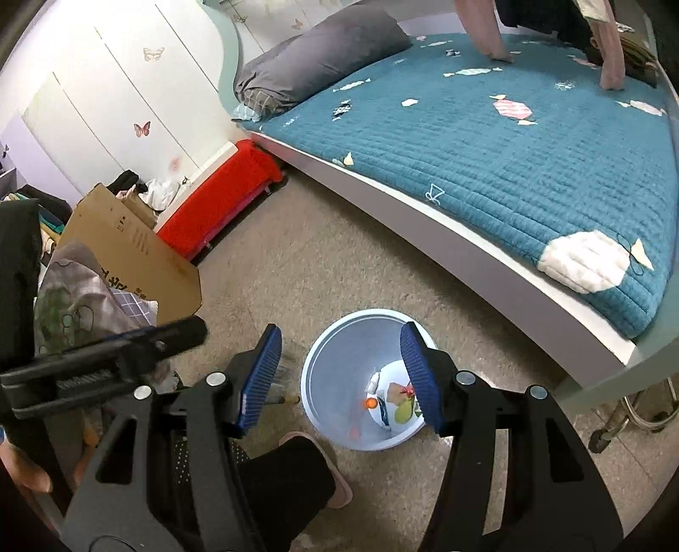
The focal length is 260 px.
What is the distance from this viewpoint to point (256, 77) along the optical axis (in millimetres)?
969

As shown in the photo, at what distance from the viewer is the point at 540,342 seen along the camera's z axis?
0.898 feet

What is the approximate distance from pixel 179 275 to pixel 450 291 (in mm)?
1269

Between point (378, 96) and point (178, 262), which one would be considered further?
point (178, 262)

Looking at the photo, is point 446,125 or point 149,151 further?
point 149,151

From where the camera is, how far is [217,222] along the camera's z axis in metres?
1.425

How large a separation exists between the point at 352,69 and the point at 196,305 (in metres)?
1.418

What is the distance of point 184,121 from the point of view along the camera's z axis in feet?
4.210

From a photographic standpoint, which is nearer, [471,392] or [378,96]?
[471,392]

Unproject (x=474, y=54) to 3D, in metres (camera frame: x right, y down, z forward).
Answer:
(0.477, -0.739, 0.621)

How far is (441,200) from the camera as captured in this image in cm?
32.2

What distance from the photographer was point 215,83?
4.109 ft

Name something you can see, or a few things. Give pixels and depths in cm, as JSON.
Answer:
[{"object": "bin", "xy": [331, 364], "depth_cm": 51.1}]

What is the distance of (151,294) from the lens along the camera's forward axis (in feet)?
3.438

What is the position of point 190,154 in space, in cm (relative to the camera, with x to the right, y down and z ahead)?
(-100.1, -71.3, 142.6)

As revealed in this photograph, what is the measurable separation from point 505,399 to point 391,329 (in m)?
0.440

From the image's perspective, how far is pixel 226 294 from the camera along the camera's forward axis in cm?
117.7

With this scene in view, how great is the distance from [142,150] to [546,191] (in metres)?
1.930
